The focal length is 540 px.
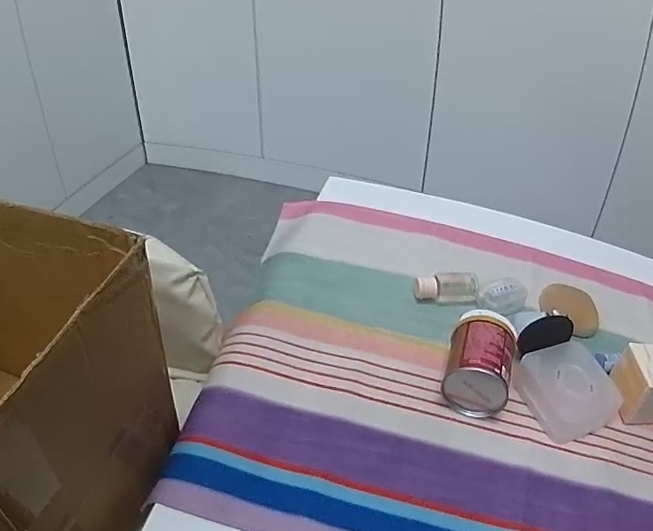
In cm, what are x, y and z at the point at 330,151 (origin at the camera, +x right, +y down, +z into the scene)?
(1.8, -31.9, 148.6)

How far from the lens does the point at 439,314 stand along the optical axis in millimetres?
512

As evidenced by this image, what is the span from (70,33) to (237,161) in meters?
0.629

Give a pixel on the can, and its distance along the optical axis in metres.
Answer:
[481,362], 0.395 metres

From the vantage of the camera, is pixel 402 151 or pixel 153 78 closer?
pixel 402 151

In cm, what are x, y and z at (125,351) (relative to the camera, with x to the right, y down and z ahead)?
(-11.7, 4.8, 29.8)

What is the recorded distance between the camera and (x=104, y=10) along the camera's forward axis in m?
1.355

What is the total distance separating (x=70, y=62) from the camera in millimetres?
1289

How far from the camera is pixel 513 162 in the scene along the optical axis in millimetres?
1306

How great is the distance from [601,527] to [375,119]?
1.189 metres

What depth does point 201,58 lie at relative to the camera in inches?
56.81

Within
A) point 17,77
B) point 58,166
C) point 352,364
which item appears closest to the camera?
point 352,364

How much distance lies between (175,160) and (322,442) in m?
1.472

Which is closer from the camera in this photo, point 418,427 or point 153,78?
point 418,427

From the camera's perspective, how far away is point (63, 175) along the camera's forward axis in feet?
4.538

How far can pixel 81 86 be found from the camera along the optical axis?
4.467 ft

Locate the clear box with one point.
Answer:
(567,388)

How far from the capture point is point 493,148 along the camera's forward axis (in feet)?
4.276

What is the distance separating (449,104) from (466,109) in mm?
42
